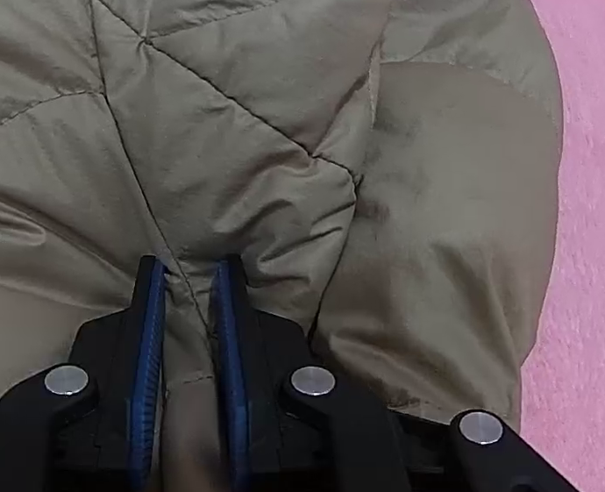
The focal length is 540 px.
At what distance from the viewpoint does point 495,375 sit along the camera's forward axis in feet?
0.33

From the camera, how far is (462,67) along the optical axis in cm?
13.4

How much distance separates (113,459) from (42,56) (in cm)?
8.1

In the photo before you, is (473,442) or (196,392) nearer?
(473,442)

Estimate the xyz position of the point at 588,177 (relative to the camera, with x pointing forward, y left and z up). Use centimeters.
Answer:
(15.7, -9.3, 1.7)

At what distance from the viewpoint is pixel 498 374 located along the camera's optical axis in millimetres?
101

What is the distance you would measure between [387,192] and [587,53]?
13.3 cm

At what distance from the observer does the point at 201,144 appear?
0.347 ft

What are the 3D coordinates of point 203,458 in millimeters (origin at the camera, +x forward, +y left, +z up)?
(94, 16, -39)

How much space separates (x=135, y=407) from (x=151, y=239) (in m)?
0.05

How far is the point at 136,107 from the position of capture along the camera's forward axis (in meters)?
0.10

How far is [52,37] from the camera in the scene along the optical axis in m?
0.10

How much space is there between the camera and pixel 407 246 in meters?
0.11

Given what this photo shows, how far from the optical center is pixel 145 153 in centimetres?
10.7

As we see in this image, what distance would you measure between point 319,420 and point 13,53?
9.2 cm

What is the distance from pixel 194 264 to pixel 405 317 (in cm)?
4.6

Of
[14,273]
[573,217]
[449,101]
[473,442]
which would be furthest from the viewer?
[573,217]

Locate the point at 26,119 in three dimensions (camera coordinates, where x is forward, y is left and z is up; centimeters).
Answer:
(9.8, 5.6, 2.5)

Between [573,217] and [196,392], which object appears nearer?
[196,392]

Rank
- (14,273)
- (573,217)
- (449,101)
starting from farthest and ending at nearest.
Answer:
1. (573,217)
2. (449,101)
3. (14,273)

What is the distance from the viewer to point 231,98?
0.10 metres

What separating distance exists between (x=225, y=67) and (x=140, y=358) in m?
0.06

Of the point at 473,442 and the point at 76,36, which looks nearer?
the point at 473,442
